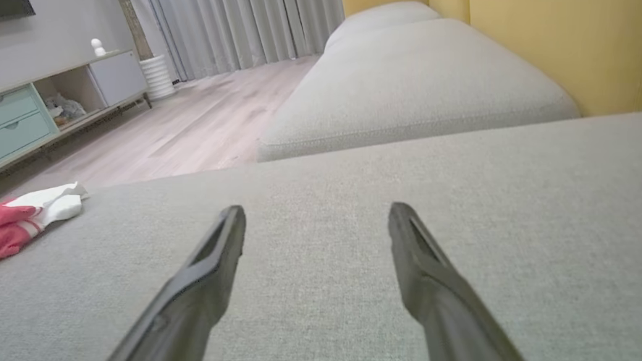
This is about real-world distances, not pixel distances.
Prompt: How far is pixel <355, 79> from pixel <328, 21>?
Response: 298 cm

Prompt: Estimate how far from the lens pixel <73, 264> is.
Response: 33 cm

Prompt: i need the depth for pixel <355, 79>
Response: 78 cm

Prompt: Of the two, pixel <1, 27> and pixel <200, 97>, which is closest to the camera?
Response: Pixel <1, 27>

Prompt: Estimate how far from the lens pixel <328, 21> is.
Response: 346 cm

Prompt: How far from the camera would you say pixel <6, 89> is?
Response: 184 cm

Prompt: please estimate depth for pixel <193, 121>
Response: 230 cm

